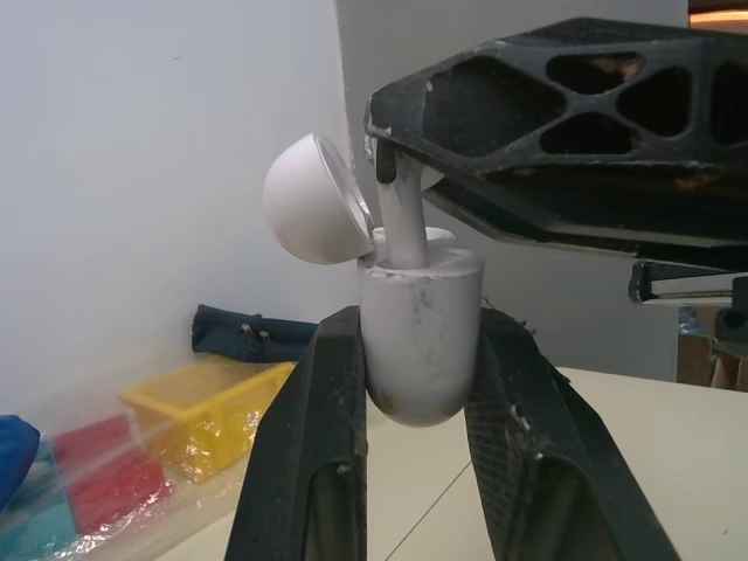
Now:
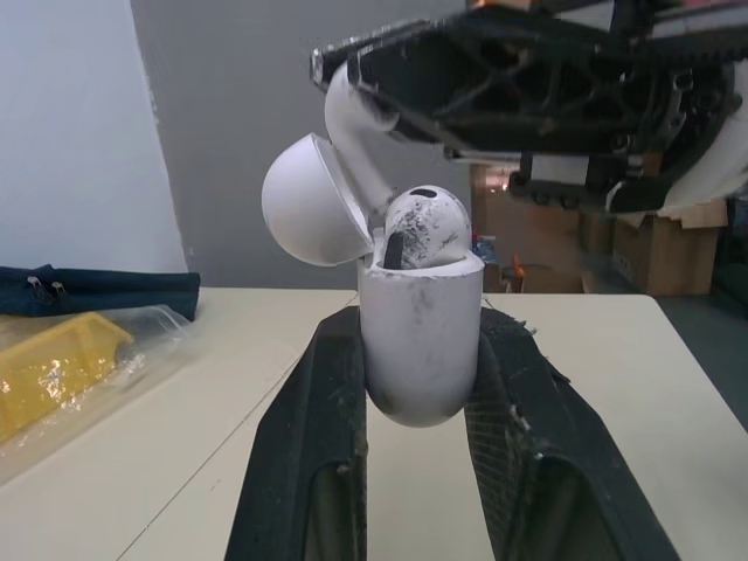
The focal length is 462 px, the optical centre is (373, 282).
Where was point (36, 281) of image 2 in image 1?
[248, 328]
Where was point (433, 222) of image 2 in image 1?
moved
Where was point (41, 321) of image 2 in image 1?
[249, 367]
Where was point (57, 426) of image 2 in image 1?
hidden
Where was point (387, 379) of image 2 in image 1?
on the gripper
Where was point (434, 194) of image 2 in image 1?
moved
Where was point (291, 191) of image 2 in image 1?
moved
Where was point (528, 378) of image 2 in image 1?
on the gripper
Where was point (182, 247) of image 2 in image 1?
hidden
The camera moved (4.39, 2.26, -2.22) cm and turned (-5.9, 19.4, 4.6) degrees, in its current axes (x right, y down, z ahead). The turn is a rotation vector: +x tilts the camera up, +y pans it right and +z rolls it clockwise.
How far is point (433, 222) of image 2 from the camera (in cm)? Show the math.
Same point in image 1: it moved, so can't triangulate
Depth ~ 7.3 cm
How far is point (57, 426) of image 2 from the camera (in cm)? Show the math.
Same point in image 1: hidden, so can't triangulate
Depth ~ 41.3 cm
